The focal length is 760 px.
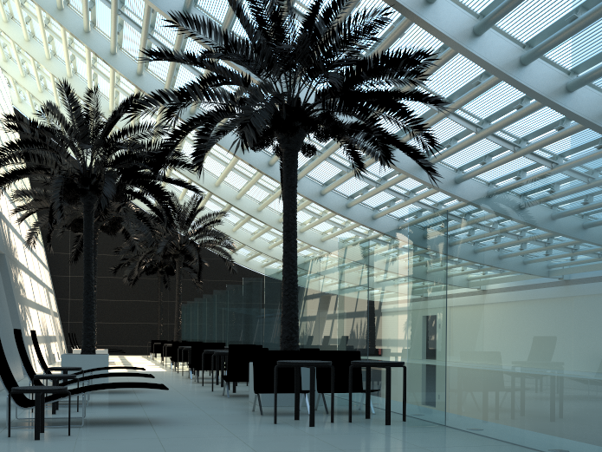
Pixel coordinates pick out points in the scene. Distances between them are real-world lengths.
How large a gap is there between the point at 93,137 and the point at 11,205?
34.5 ft

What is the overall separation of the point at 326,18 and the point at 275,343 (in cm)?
755

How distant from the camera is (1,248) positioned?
1970cm

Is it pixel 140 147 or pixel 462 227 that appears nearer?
pixel 462 227

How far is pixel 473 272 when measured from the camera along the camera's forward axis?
859 centimetres

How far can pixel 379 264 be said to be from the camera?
11.6 m

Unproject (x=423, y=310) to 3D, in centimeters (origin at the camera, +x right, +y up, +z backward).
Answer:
(149, -102, -912)

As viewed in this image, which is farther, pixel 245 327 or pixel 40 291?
pixel 40 291

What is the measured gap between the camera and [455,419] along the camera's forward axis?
8.75 meters

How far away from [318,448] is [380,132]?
18.6 feet

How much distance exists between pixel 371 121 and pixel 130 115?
12.0ft

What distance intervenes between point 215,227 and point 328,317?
2265 cm

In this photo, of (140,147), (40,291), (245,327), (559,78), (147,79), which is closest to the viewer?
(559,78)

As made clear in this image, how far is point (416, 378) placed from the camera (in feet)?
29.4

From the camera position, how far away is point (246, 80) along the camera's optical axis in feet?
40.2

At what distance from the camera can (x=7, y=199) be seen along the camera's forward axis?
24.8 meters

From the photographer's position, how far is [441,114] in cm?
1616

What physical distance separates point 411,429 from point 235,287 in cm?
1469

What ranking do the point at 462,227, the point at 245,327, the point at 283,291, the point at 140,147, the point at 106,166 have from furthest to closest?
the point at 245,327 > the point at 106,166 > the point at 140,147 > the point at 283,291 > the point at 462,227

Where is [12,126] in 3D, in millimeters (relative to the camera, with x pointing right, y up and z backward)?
(-5809, 1969, -15670)

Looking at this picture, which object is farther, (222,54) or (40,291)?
(40,291)

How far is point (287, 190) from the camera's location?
40.8ft

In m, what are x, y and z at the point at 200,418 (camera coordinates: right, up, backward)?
(-1.31, -2.48, -9.57)
